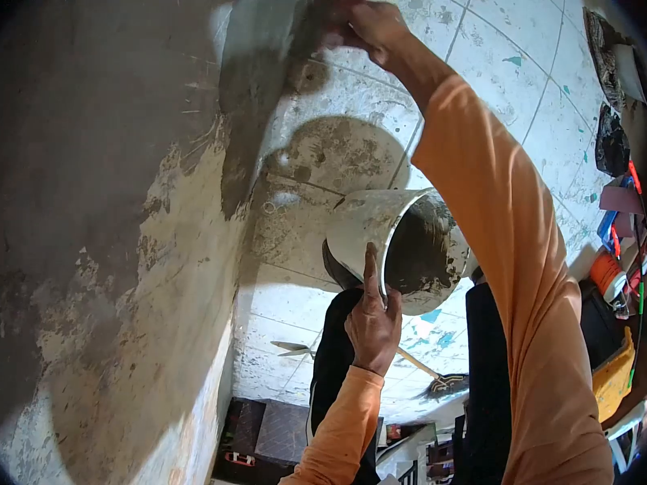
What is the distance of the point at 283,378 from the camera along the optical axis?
4.399 ft

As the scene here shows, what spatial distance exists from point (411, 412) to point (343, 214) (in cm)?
198.5

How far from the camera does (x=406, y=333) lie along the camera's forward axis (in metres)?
0.954

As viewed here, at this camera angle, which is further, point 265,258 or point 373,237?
point 265,258

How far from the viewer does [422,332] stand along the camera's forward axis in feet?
3.126

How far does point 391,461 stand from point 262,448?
1169 mm

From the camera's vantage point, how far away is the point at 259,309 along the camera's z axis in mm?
936

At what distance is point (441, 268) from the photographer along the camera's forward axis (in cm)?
50.4

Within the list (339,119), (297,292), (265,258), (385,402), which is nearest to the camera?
(339,119)

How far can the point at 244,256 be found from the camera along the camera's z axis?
2.491ft

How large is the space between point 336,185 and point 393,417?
2.127 meters

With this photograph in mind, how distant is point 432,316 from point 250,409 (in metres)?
1.600

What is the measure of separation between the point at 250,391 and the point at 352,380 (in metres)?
1.666

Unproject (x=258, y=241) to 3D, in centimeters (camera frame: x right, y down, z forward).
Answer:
(-19.3, -0.5, 72.6)

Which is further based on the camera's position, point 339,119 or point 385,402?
point 385,402

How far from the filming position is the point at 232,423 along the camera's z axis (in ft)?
4.899

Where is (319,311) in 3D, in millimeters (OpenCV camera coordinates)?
(-13, 255, 894)

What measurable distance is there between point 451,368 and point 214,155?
158.0cm

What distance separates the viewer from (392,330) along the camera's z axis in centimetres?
34.0

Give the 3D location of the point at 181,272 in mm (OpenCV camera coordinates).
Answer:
(-175, 37, 272)

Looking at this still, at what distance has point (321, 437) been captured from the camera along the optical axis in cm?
29.8

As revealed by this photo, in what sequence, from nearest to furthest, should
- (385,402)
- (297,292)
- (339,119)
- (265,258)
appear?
(339,119) < (265,258) < (297,292) < (385,402)
